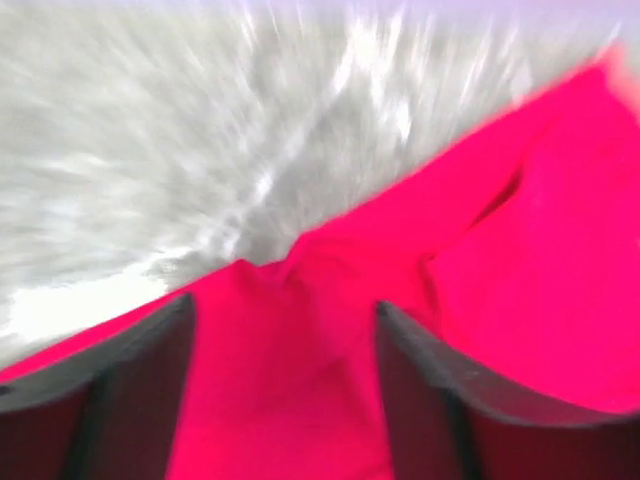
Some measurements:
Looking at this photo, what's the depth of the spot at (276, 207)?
Roughly 0.295 meters from the viewpoint.
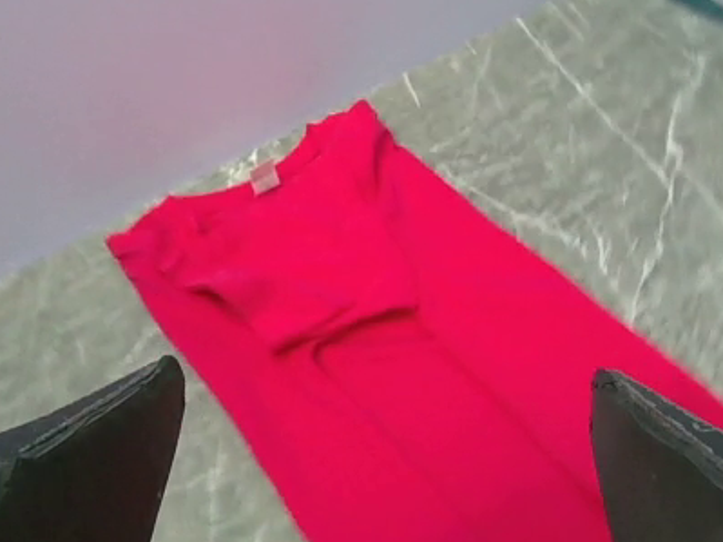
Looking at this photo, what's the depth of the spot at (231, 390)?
Roughly 0.519 meters from the viewpoint.
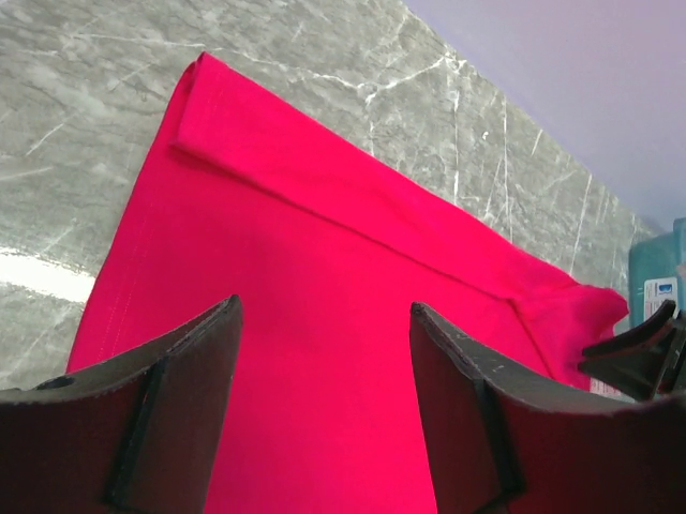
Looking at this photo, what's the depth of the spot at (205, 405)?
Roughly 0.111 meters from the viewpoint.
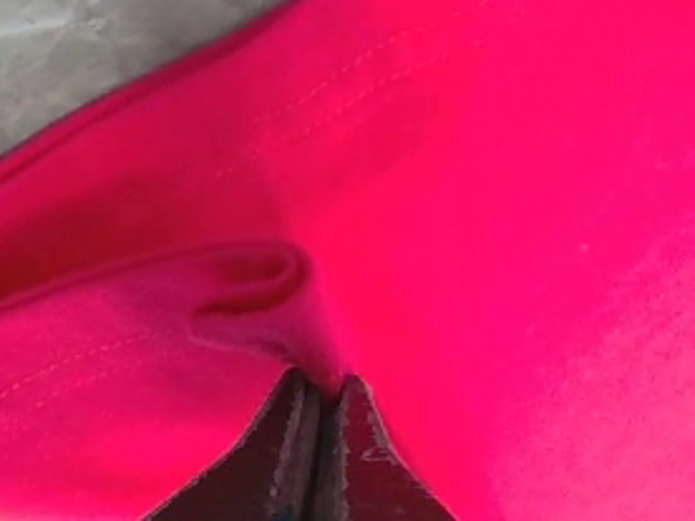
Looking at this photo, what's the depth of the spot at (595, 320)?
Roughly 0.226 meters from the viewpoint.
